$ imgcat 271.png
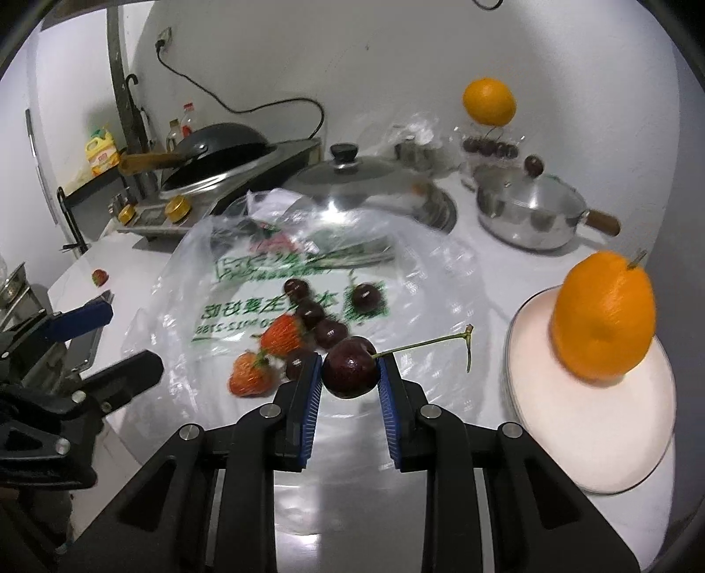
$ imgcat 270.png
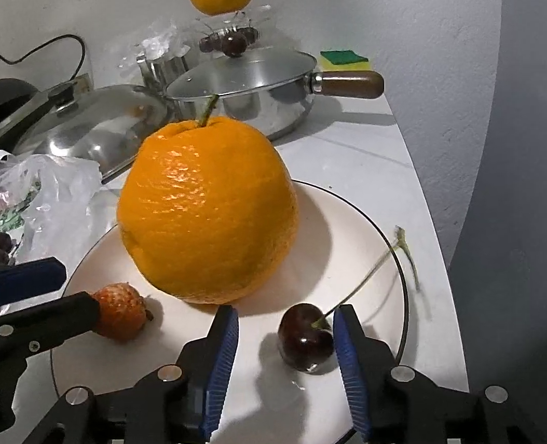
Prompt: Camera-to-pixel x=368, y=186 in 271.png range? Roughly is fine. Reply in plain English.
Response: It's about 328 mm away.

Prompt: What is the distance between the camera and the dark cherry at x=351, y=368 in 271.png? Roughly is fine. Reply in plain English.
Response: Maybe 108 mm.

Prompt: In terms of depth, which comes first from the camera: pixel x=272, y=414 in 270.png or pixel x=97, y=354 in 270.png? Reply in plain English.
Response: It looks like pixel x=272, y=414 in 270.png is nearer.

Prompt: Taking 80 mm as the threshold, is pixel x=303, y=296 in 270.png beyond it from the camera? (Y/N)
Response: Y

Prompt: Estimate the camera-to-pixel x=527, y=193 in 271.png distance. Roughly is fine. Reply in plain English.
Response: It's 293 mm away.

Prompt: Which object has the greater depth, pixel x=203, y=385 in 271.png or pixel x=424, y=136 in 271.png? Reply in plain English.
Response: Pixel x=424, y=136 in 271.png, by depth.

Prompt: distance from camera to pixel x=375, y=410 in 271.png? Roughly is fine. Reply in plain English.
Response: I'd say 172 mm.

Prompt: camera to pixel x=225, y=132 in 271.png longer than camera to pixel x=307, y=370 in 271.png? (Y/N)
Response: Y

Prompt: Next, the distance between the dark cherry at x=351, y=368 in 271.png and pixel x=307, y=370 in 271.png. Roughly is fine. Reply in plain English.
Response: approx 18 mm

